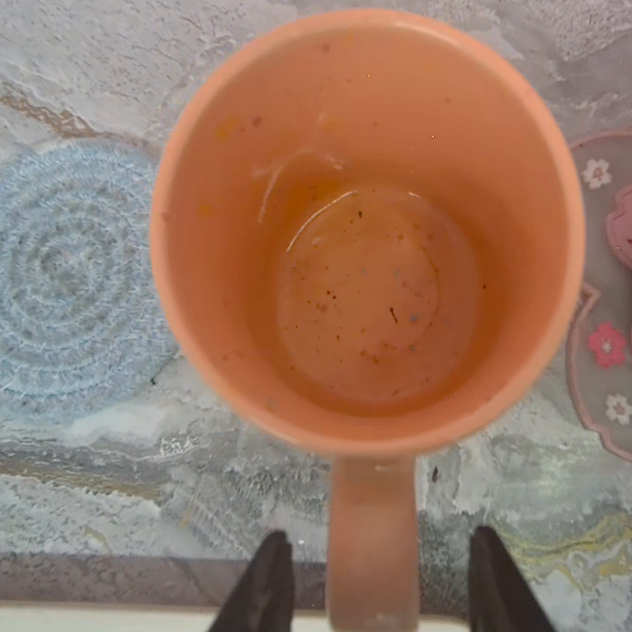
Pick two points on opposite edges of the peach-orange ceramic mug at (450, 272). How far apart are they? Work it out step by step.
Physical span ≈ 7.9 cm
Edge pixels: (222, 397), (580, 201)
Span in the image = sqrt((580 - 222)^2 + (397 - 201)^2) = 408 px
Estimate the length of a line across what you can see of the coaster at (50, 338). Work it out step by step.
Physical span ≈ 10.1 cm
Edge pixels: (30, 152), (60, 421)
Span in the image = sqrt((60 - 30)^2 + (421 - 152)^2) = 271 px
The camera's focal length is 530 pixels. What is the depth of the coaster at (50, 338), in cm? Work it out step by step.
Distance from the camera = focal length * physical span / span in the image = 530 * 10.1 / 271 = 19.8 cm
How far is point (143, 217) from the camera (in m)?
0.210
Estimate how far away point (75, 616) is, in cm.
18.1
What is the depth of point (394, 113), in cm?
14.4
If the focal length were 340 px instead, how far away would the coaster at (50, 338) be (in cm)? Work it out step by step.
Distance from the camera = focal length * physical span / span in the image = 340 * 10.1 / 271 = 12.7 cm
